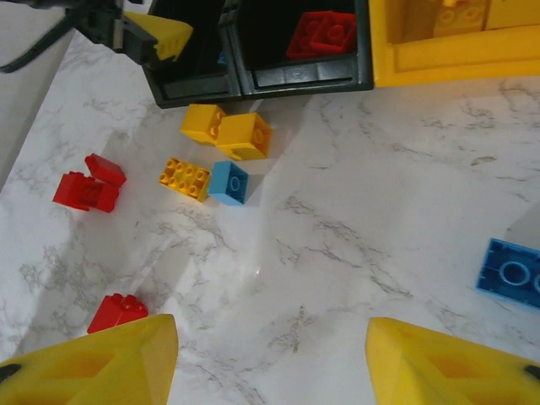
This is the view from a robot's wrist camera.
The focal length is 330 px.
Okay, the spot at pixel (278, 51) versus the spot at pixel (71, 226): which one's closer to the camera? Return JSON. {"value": "spot at pixel (278, 51)"}
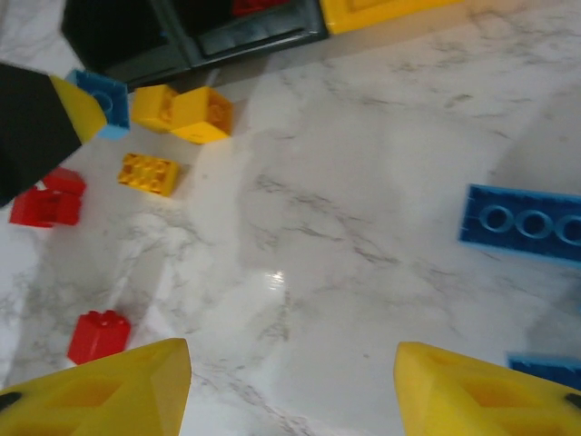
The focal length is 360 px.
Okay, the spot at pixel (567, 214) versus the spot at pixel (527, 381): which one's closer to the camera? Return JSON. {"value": "spot at pixel (527, 381)"}
